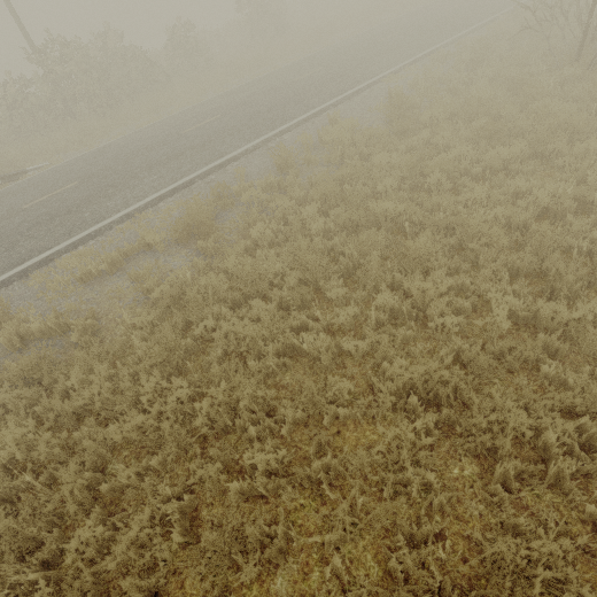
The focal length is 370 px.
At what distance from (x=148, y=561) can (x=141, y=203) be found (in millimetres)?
8770

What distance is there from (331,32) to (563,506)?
27674 mm

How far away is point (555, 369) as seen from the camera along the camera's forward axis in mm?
4338

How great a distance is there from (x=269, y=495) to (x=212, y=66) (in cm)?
2652

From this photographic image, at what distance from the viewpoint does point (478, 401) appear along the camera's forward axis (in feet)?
12.1

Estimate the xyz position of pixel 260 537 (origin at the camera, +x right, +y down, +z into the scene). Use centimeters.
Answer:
(-38, 238, 347)

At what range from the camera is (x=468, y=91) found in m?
11.9

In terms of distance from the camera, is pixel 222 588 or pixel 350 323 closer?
pixel 222 588

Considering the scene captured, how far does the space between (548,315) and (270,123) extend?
36.2 feet

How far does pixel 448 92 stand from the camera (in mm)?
12281

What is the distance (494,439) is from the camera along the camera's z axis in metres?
3.74

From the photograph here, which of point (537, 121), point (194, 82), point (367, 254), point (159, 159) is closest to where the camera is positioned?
point (367, 254)

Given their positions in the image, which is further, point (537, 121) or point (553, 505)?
point (537, 121)

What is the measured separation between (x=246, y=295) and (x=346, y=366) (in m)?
2.42

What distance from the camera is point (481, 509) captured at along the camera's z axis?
3382 mm

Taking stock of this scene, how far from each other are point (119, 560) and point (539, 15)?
2154cm

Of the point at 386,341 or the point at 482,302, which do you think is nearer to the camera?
the point at 386,341

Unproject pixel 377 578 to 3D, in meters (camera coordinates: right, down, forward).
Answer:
(0.71, 2.52, 3.13)

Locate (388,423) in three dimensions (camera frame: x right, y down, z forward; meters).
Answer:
(1.09, 1.52, 4.36)

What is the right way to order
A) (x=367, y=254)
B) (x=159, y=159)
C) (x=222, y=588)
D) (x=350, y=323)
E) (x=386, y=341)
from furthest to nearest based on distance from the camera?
(x=159, y=159), (x=367, y=254), (x=350, y=323), (x=386, y=341), (x=222, y=588)

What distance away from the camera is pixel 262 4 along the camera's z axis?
26.0m

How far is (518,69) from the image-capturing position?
1151 centimetres

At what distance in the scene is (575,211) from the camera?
675cm
